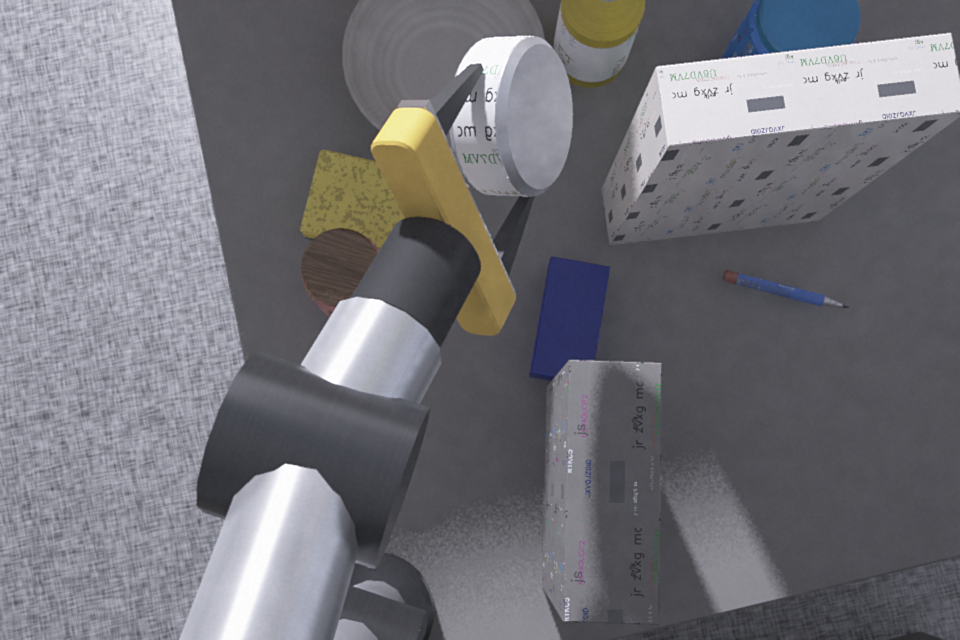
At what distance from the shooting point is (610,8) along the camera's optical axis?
2.771 feet

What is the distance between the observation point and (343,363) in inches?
18.68

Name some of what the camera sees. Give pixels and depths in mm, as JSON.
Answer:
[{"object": "box", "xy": [569, 315], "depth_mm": 908}, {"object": "pen", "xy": [780, 289], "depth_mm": 937}]

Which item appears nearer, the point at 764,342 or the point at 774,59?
the point at 774,59

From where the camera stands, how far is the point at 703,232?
0.944 meters

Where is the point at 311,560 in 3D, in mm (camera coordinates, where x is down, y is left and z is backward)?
(92, 64, -421)

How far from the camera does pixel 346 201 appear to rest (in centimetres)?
92.9

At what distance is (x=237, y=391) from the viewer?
45.1 centimetres

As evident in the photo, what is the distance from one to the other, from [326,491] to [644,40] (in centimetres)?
65.7

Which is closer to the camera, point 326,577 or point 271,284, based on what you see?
point 326,577

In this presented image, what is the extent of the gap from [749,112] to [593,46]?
0.243 metres

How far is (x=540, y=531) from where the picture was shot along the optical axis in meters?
0.917

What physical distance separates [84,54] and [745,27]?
1.188 metres

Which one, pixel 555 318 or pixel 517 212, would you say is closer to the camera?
pixel 517 212

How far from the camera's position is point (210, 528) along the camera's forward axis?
161.3cm

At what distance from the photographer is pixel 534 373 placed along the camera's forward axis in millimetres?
902

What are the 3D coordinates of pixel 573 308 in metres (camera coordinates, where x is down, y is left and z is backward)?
(-0.009, -0.077, -0.909)

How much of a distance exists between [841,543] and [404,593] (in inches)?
14.34
